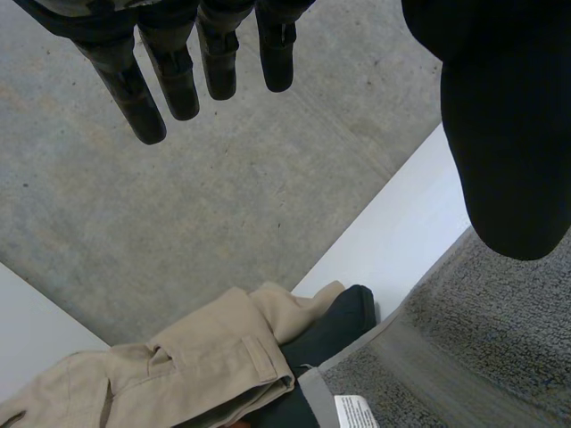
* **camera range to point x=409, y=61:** 25.8 inches
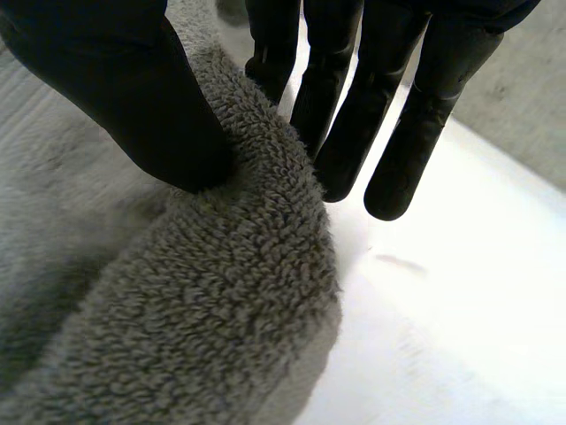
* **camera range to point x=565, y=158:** 21.9 inches
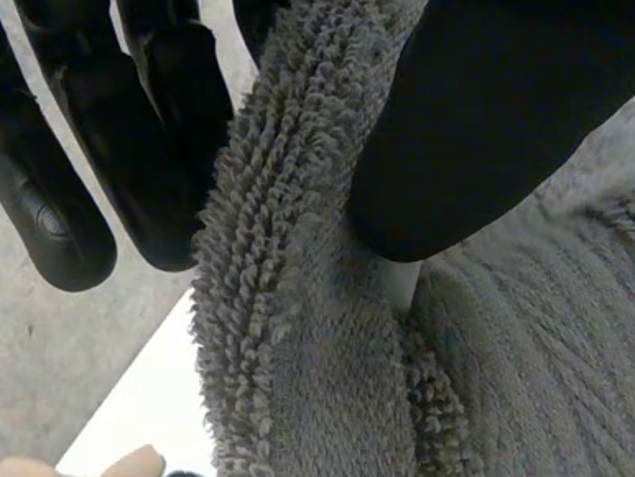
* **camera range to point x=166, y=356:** 22.4 inches
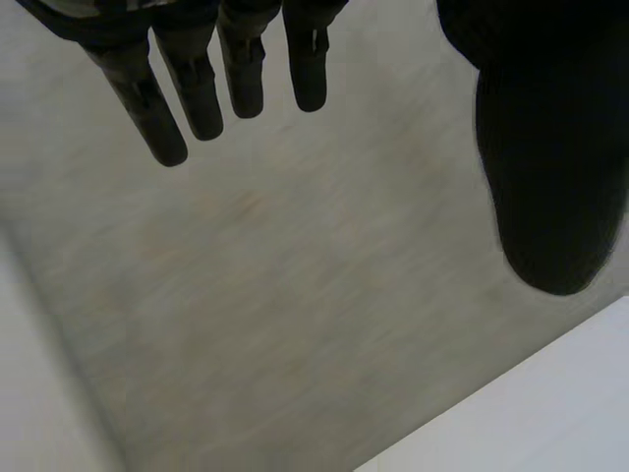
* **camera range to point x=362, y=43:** 23.9 inches
